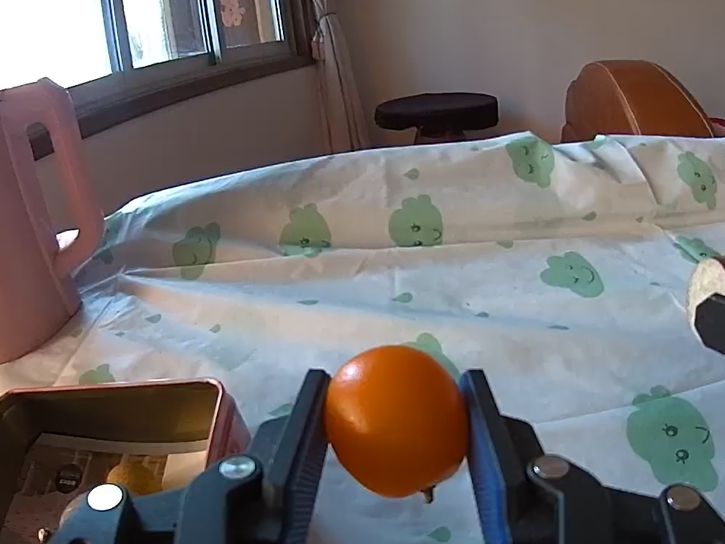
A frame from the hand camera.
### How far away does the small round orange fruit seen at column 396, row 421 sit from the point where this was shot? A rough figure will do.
9 cm from the camera.

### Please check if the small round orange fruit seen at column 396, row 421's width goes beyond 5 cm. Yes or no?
no

